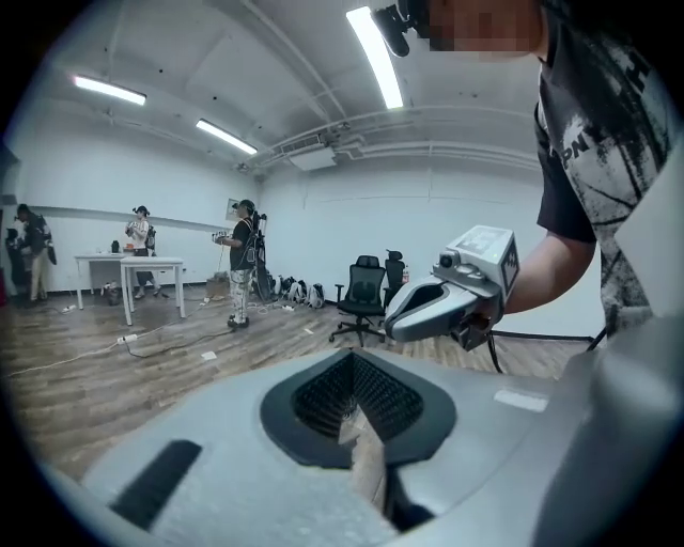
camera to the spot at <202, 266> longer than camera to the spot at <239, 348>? yes
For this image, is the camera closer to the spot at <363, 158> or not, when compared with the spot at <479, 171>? no
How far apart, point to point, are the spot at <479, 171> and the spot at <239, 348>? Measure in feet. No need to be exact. 14
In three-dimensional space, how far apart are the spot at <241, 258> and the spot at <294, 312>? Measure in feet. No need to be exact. 4
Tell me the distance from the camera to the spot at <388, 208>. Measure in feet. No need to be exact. 9
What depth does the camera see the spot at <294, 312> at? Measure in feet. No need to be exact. 9
